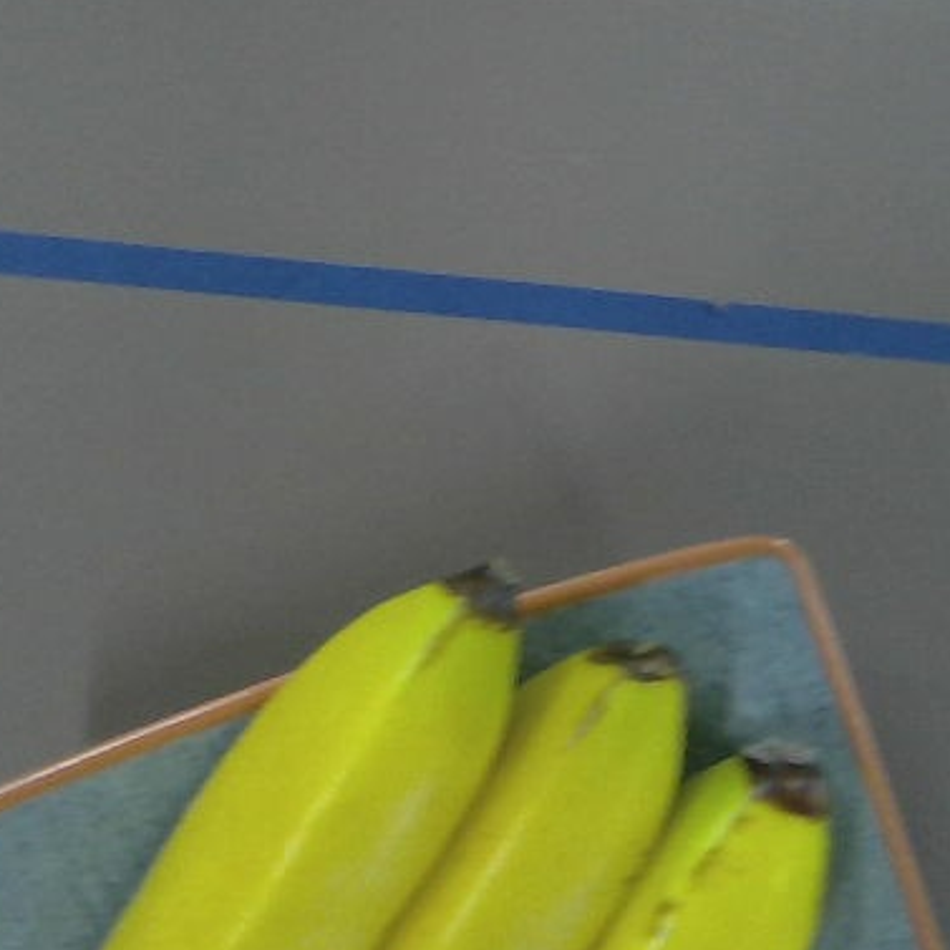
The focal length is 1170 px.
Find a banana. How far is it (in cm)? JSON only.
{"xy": [338, 797], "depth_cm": 18.7}
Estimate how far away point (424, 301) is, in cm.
28.3
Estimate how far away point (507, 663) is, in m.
0.199
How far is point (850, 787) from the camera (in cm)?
22.4
